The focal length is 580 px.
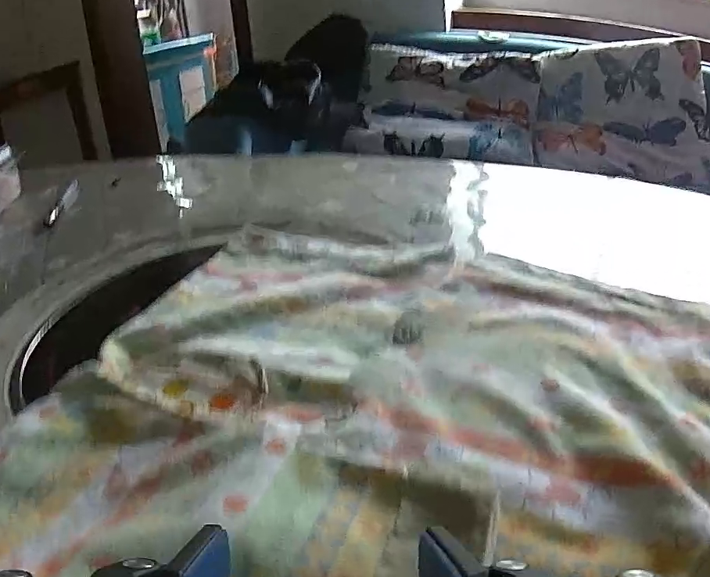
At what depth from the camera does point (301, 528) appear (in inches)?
6.86

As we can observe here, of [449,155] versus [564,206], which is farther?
[449,155]

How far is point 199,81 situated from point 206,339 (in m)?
3.659

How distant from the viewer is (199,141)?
1.529 m

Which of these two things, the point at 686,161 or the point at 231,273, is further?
the point at 686,161

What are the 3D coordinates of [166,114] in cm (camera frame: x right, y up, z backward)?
(-110.3, 108.0, -326.4)

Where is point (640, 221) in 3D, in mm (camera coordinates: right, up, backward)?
(235, 64, -441)

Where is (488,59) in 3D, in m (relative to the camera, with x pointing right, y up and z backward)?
(0.430, 0.754, -1.753)

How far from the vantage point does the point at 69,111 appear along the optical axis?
101.76 inches

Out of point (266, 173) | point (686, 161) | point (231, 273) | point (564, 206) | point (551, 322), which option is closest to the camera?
point (551, 322)

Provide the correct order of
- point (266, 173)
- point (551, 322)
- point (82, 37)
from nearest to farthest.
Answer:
point (551, 322) < point (266, 173) < point (82, 37)

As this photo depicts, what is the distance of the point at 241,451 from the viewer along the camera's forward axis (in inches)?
8.16

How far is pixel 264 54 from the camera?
2.208 metres

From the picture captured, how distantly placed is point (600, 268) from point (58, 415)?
0.339 metres

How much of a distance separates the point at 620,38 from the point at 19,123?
2.918 meters

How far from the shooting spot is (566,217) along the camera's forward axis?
1.467 feet

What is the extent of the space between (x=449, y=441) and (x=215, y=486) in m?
0.095

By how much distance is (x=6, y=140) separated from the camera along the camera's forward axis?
9.099ft

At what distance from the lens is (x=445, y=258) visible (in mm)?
373

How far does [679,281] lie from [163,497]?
1.124 ft

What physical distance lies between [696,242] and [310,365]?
0.332 metres

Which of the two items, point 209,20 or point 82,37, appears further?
point 209,20

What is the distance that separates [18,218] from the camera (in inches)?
22.40
